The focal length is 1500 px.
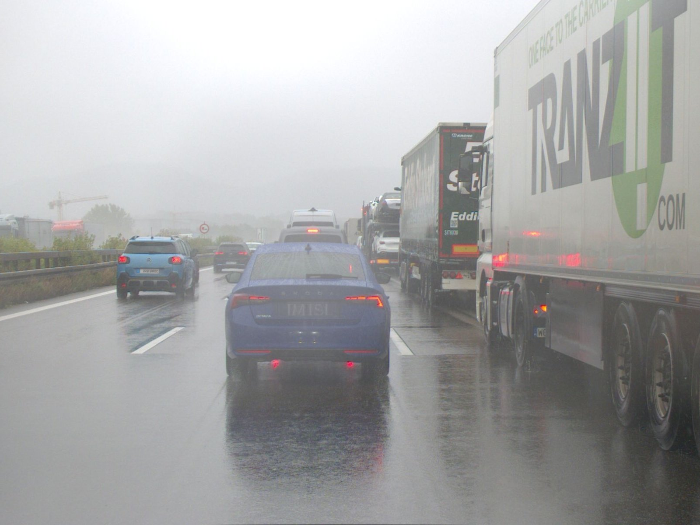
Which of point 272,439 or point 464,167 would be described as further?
point 464,167

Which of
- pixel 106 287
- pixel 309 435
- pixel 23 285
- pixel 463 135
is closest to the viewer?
pixel 309 435

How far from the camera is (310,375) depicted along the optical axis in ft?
49.1

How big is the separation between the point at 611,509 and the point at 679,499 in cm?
28

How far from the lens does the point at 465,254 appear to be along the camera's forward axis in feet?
102

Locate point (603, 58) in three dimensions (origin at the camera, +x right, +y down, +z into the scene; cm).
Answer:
(214, -171, 1266)

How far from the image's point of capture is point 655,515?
621 centimetres

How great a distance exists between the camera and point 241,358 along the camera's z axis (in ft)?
48.8

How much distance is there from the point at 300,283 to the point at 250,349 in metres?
0.84

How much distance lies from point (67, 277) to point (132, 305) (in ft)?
14.4

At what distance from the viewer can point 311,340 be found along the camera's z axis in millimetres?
14930

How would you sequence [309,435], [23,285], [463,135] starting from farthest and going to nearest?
1. [23,285]
2. [463,135]
3. [309,435]

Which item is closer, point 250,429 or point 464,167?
point 250,429

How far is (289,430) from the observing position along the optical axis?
1478 centimetres

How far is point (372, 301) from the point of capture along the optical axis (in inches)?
590

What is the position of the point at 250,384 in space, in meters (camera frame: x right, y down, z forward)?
(-1.02, 1.25, 15.39)

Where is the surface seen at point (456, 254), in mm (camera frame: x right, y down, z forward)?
(2200, -157, 31161)

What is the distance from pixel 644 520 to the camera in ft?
20.4

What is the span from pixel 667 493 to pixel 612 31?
680 cm

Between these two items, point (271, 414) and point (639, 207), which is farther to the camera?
point (271, 414)

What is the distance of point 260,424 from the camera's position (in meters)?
14.9

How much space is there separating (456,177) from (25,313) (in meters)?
9.18

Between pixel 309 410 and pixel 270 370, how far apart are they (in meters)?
0.56
